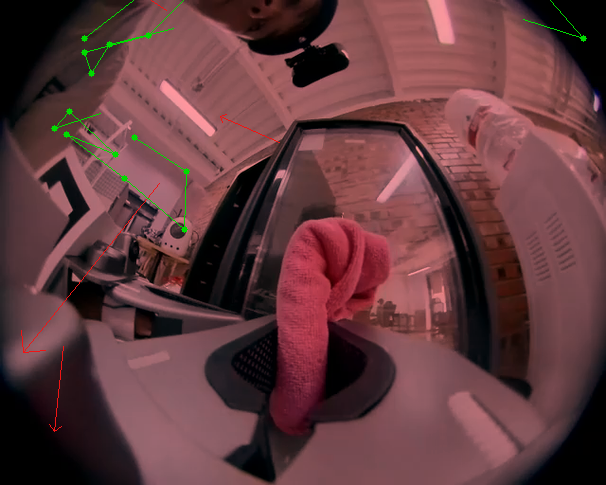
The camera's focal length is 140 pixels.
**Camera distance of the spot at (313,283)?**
7.8 cm

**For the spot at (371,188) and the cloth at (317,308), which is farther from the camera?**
The spot at (371,188)

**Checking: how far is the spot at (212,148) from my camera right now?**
226.3 cm

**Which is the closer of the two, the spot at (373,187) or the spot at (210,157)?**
The spot at (373,187)

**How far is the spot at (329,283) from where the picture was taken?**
8.3 cm

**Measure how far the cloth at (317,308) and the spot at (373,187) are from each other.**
24.8 cm

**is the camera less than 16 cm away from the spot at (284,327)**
Yep

